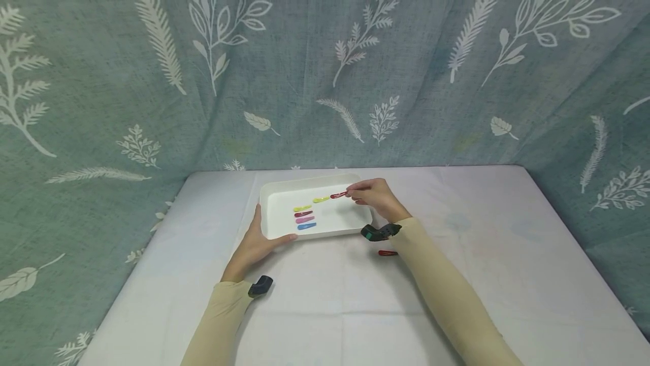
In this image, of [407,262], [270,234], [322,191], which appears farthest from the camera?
[322,191]

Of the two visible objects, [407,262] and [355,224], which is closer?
[407,262]

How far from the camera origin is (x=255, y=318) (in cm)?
47.4

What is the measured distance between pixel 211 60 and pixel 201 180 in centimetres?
40.8

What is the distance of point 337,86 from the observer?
21.99 inches

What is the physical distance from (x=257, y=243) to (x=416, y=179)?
0.45m

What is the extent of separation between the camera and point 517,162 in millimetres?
701

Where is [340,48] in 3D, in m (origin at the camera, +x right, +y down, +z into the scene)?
(0.007, -0.283, 0.470)

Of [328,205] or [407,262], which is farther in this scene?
[328,205]

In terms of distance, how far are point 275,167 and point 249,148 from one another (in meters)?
0.10

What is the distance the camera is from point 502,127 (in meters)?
0.62

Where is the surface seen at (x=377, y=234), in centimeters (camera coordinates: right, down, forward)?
(7.8, 11.2, 47.0)

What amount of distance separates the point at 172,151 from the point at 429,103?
0.66 m

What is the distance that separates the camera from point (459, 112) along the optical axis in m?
0.60

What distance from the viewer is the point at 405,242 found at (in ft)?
1.46

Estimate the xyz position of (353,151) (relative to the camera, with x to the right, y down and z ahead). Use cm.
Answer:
(4.5, -9.5, 69.9)

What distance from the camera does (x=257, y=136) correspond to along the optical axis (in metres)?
0.67

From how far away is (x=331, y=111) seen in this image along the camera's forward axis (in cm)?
60.2

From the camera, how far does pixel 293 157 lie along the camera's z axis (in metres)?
0.72

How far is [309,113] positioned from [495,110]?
1.474ft

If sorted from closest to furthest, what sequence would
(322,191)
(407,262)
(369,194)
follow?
(407,262) < (369,194) < (322,191)

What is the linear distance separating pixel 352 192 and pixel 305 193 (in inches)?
6.44

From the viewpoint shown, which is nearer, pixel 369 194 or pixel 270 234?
pixel 369 194
